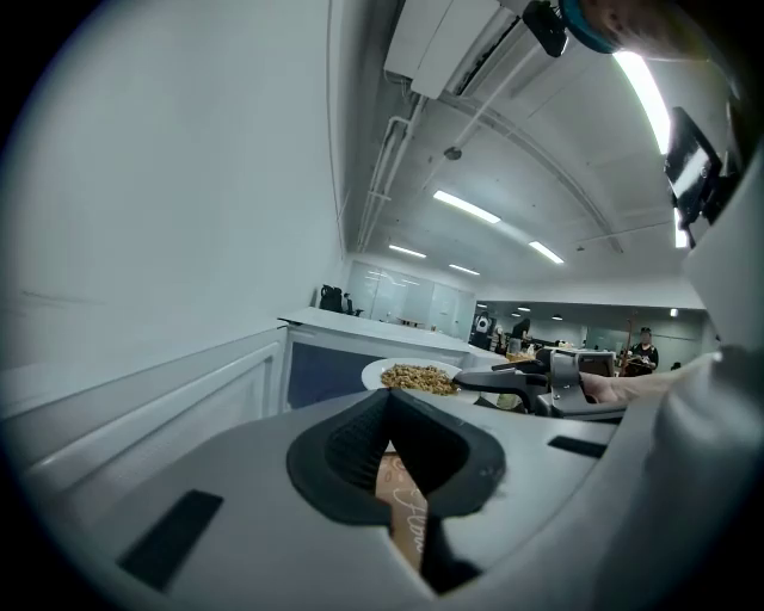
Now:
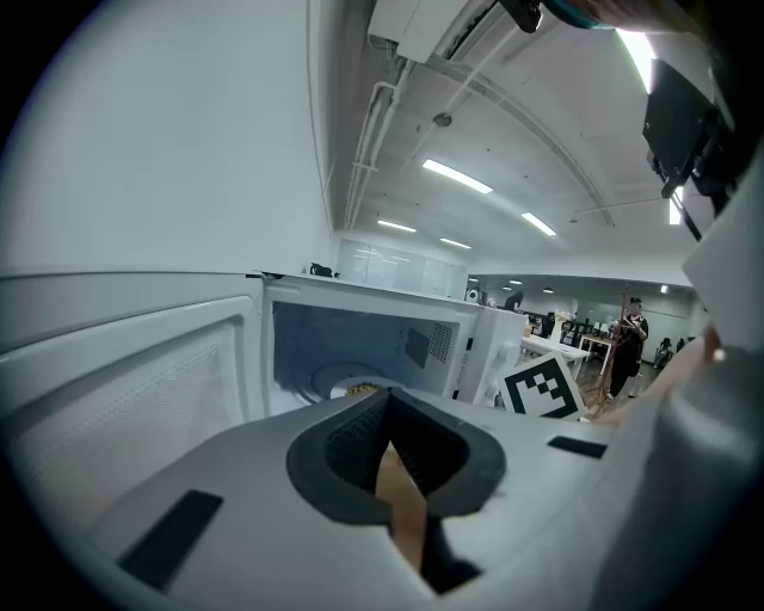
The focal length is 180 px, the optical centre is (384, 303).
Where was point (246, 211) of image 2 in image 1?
[266, 240]
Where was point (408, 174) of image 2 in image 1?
[420, 203]
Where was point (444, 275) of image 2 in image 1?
[453, 300]
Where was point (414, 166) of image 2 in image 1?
[426, 196]
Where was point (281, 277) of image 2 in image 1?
[300, 324]
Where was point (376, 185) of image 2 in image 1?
[389, 211]
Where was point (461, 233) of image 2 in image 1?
[470, 260]
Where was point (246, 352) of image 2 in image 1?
[271, 382]
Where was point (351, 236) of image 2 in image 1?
[363, 259]
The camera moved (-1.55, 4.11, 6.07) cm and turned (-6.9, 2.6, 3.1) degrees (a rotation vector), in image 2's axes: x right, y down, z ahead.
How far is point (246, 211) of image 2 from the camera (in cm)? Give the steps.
In image 1: (266, 240)
Lens distortion: too large to triangulate
Depth ≈ 59.0 cm
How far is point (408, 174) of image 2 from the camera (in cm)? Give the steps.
In image 1: (420, 203)
Lens distortion: too large to triangulate
Depth ≈ 344.4 cm
